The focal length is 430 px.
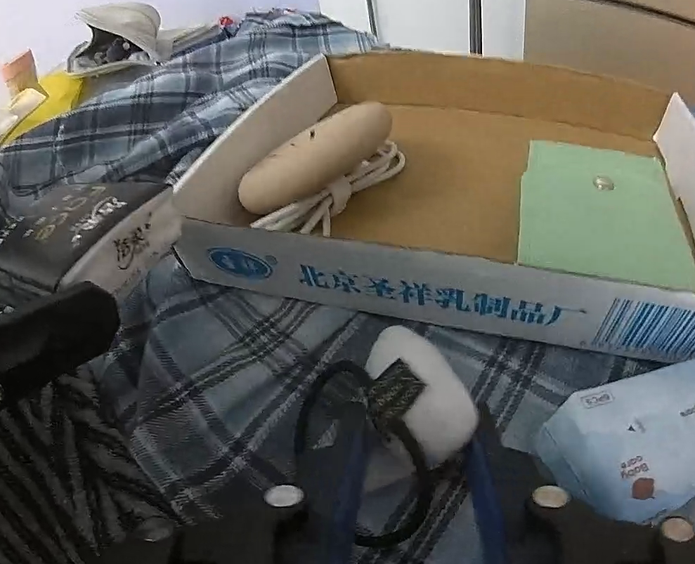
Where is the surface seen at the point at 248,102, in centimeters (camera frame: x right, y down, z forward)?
(-7.4, -12.9, 28.8)

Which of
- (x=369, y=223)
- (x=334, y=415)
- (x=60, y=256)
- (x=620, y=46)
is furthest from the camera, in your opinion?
(x=620, y=46)

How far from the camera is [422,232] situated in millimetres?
193

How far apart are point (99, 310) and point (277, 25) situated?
1.205ft

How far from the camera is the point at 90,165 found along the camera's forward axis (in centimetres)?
27.6

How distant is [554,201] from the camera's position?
0.503ft

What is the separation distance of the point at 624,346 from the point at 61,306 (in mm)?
170

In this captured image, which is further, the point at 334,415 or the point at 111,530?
the point at 334,415

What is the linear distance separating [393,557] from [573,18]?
101.5 centimetres

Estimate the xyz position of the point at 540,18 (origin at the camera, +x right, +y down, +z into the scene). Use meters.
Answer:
(0.405, -0.601, 0.765)

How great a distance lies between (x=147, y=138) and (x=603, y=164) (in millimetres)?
288

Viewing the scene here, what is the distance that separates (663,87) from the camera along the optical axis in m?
0.70

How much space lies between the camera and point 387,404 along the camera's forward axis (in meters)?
0.11

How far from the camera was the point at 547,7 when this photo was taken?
73.6 cm

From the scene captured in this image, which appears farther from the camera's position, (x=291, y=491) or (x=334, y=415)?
(x=334, y=415)

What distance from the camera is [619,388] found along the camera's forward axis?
0.10 metres

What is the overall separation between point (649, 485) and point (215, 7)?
10.535 feet

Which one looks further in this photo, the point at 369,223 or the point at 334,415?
the point at 369,223

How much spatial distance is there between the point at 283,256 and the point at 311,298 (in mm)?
24

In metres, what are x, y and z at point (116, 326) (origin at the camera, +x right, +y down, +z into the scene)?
(-0.060, 0.010, 0.100)

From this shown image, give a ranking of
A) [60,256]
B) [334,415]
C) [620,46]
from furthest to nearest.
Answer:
[620,46]
[334,415]
[60,256]

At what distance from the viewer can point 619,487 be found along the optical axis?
0.08 meters

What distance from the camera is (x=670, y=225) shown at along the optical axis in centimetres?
13.4
